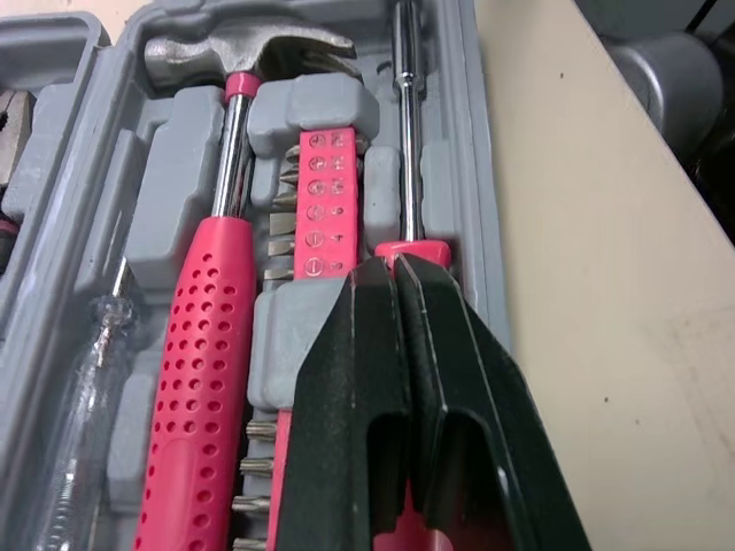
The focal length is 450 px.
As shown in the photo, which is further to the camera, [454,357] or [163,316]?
[163,316]

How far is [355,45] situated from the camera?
0.153 meters

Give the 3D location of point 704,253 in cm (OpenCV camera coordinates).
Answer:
(9.0, -0.6, 11.9)

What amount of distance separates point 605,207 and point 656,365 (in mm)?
46

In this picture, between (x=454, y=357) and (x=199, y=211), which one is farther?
(x=199, y=211)

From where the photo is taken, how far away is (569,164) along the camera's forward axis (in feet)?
0.444

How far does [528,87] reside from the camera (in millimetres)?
147

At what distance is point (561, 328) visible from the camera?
11.3 centimetres

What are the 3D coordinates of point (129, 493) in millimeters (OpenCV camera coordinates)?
(-54, 49, 100)

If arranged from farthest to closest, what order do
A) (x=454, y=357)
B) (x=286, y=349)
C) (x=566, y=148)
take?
(x=566, y=148)
(x=286, y=349)
(x=454, y=357)

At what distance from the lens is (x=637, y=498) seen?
0.326 feet

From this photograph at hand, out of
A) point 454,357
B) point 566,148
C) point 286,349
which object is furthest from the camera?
point 566,148

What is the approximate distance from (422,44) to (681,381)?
0.390ft

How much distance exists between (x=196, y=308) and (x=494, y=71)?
120 mm

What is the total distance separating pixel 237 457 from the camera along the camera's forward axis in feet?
0.326

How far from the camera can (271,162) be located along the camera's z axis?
13.3 centimetres

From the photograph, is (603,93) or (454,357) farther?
(603,93)

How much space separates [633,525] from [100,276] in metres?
0.142

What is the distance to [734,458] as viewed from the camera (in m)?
0.099

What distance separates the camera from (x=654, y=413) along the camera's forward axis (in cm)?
10.6

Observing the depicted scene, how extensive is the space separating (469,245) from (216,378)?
0.212 ft

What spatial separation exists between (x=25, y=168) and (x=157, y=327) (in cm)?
7.0

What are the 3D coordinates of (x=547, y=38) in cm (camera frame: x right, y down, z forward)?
(6.4, -8.5, 15.9)
